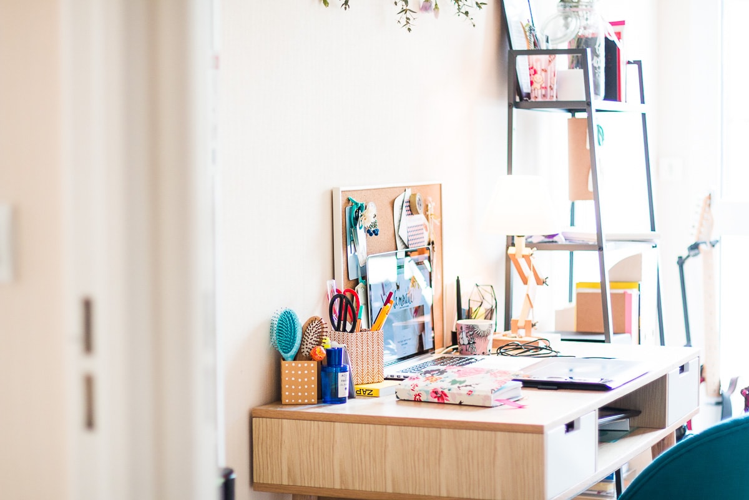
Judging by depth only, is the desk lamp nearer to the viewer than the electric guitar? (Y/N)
Y
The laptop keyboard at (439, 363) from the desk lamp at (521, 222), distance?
about 0.48 m
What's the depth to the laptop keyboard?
about 3.16 m
